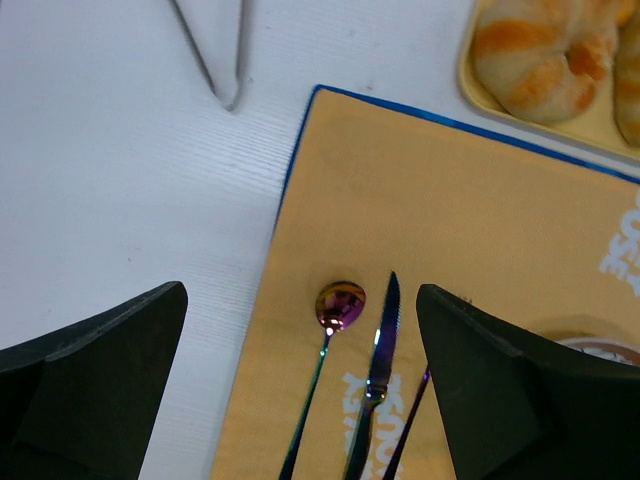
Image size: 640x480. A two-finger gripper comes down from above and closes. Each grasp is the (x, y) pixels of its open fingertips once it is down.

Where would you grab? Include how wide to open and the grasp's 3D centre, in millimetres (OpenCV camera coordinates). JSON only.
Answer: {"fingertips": [[303, 294], [371, 316]], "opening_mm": 60, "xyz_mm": [18, 50, 328]}

